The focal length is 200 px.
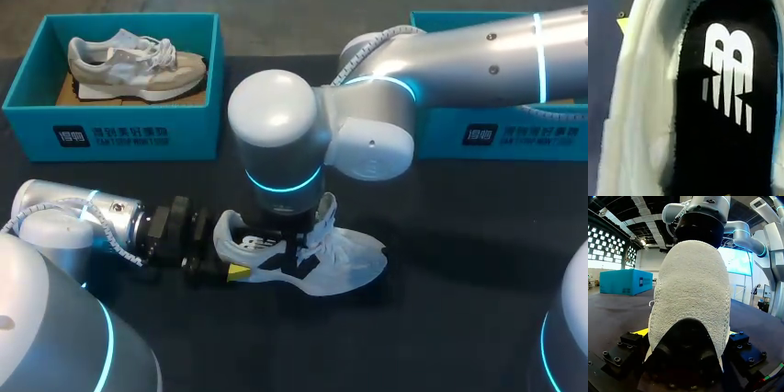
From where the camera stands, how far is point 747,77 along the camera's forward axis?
0.336ft

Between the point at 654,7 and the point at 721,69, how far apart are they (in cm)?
5.2

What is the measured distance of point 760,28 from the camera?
102mm

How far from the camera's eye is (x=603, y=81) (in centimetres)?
15.6

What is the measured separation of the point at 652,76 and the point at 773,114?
2.54 inches

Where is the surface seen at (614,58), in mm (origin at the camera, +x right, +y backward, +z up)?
(-61, -156, 32)

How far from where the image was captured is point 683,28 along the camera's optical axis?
0.374 ft

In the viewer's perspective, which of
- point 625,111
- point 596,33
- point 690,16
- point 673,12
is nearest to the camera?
point 625,111

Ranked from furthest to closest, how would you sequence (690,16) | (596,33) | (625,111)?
(596,33), (690,16), (625,111)

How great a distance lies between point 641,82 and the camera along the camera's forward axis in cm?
7.6

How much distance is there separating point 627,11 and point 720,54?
0.201 ft

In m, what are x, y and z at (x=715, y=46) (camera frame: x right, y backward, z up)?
(0.015, -0.109, 0.029)

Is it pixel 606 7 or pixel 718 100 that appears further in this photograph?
pixel 606 7

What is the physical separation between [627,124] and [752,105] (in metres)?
0.065

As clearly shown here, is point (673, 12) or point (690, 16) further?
point (690, 16)

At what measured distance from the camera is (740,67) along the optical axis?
10.4 centimetres

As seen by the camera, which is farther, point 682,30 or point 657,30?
point 682,30

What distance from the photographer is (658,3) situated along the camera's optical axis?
0.074m

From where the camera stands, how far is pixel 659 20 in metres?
0.081

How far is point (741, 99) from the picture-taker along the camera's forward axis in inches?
4.07

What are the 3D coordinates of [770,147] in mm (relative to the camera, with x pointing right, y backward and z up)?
(45, -99, -27)

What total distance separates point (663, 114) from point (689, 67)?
1.21 inches

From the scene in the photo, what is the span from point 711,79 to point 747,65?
2.1 cm
